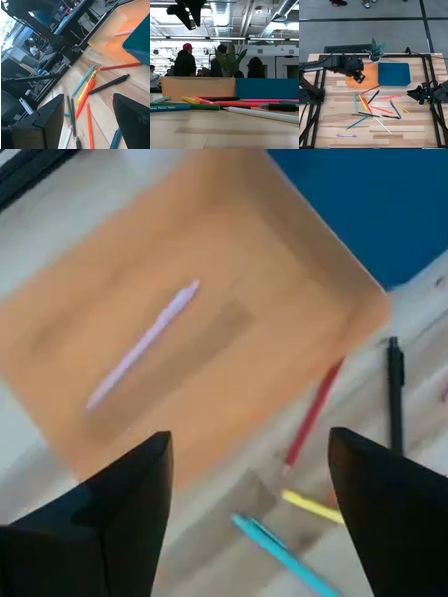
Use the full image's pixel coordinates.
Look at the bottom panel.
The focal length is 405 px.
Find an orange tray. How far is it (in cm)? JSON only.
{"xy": [58, 336], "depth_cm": 35.2}
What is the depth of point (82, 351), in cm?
35.0
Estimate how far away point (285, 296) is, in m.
0.35
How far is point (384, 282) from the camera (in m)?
0.35
